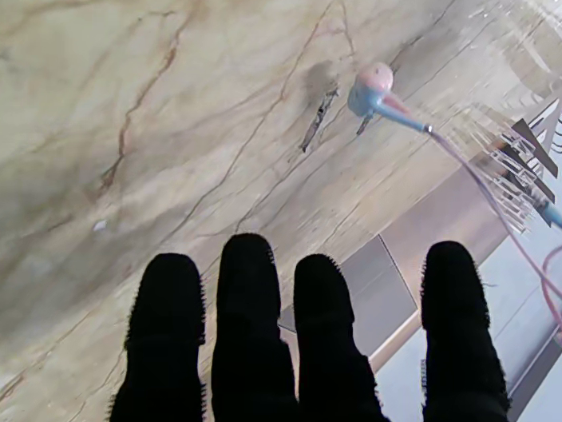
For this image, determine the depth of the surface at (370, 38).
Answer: 20.4 centimetres.
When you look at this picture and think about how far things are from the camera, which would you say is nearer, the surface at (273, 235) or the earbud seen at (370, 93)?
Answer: The earbud seen at (370, 93).
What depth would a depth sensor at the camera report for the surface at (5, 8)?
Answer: 10.1 centimetres.
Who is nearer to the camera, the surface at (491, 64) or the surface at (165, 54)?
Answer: The surface at (165, 54).
